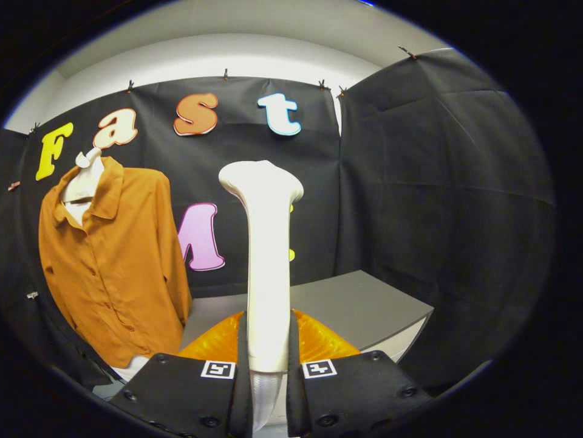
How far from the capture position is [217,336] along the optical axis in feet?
0.288

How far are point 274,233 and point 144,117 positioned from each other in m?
0.922

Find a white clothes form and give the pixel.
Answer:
(84, 179)

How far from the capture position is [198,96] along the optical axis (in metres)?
0.665

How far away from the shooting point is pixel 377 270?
81.6cm

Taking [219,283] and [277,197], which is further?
[219,283]

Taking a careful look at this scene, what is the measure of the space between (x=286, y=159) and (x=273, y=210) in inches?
30.60

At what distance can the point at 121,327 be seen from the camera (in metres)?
0.256

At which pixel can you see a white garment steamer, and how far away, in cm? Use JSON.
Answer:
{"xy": [266, 267], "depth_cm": 12.5}

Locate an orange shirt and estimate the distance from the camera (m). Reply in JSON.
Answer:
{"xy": [114, 267], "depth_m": 0.270}

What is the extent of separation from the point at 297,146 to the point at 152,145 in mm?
647

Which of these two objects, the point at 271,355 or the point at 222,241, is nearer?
the point at 271,355

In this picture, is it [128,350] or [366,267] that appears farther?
[366,267]

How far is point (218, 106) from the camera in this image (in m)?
0.710

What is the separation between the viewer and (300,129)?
0.872 metres

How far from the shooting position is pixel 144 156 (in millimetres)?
603

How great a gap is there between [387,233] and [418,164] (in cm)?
34.7

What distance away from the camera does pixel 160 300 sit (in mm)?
297

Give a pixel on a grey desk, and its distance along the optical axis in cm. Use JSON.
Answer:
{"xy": [363, 305], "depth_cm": 40.5}

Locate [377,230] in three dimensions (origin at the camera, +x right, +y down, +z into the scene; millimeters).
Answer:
(380, 53, 818)

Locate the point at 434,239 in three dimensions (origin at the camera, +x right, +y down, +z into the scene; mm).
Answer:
(505, 73, 561)
